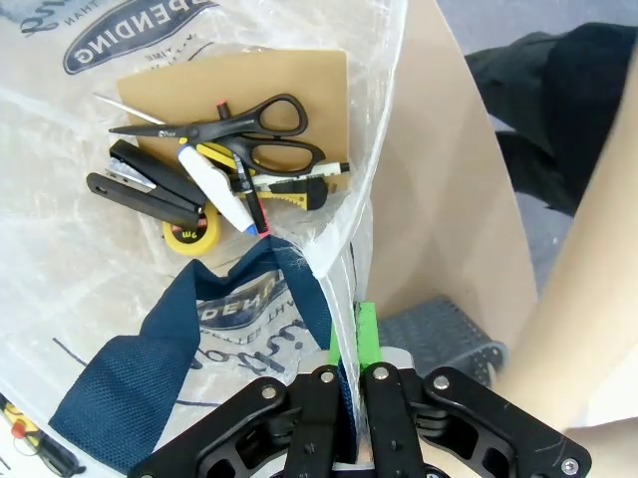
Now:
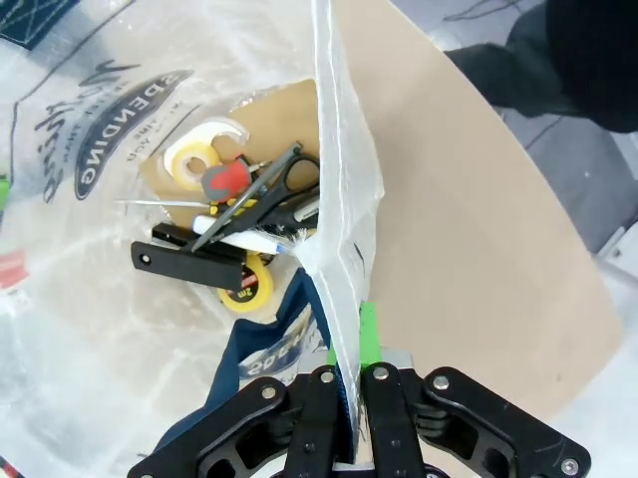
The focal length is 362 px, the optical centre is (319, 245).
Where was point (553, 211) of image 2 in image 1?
[519, 260]
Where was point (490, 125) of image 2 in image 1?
[486, 158]
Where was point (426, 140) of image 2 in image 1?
[419, 151]
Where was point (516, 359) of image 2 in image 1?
hidden
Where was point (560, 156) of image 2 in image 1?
[535, 215]
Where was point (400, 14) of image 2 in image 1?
[436, 24]
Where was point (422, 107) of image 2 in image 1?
[426, 118]
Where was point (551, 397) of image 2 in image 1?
hidden
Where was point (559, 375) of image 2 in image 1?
hidden
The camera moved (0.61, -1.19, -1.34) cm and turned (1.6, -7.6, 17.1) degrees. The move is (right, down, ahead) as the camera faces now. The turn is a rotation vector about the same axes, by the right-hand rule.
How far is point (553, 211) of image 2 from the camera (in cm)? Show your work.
Same point in image 1: (519, 260)
Lens distortion: too large to triangulate
Depth ≈ 40.1 cm
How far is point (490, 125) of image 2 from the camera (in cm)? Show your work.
Same point in image 1: (486, 158)
Lens distortion: too large to triangulate
Depth ≈ 37.3 cm
